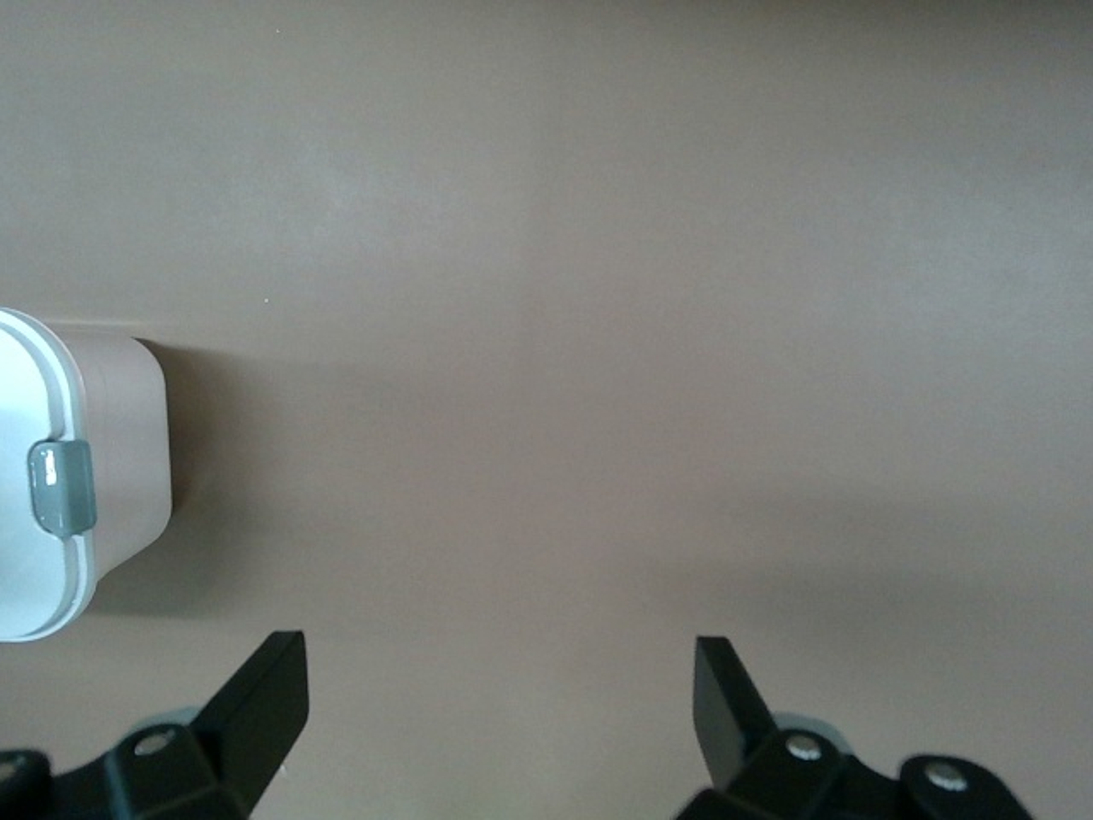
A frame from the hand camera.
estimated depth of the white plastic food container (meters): 0.411
